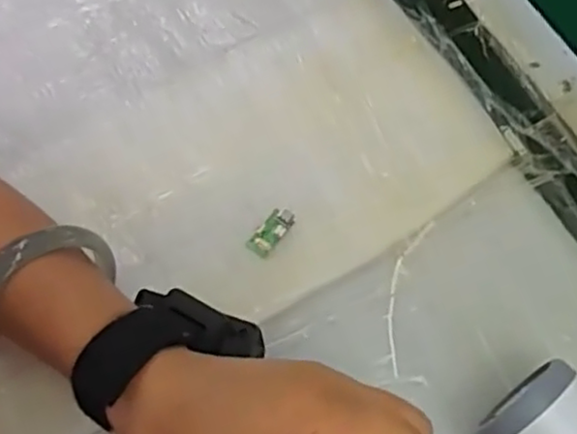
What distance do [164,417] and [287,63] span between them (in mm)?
262

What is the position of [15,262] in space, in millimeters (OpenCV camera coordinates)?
(-123, 20, 295)

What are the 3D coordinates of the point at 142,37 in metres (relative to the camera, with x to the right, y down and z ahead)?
(-0.100, -0.123, 0.453)

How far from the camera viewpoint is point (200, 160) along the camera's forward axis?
1.351 ft

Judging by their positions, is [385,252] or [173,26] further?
[173,26]

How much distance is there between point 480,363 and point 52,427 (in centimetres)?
23.6

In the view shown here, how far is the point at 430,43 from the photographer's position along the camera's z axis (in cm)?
45.3

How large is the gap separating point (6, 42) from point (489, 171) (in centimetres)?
33.1

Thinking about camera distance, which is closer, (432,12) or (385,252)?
(385,252)

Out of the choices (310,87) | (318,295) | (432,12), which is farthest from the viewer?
(432,12)

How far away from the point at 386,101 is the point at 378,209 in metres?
0.073

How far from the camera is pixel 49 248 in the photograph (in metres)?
0.302

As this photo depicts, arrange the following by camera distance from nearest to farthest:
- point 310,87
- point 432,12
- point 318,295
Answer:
point 318,295 < point 310,87 < point 432,12

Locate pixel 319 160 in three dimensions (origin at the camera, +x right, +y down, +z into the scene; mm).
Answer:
(19, -35, 408)

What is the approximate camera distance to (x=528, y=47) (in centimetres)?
46.2

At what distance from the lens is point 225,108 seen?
42.8 cm

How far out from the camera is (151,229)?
1.280 feet

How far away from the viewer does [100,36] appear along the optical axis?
45.4 centimetres

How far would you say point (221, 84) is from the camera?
0.436 meters

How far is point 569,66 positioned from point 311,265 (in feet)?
0.759

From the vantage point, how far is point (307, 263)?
38.6 centimetres

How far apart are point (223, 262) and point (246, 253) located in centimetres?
1.4

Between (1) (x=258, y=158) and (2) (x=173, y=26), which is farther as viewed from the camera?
(2) (x=173, y=26)
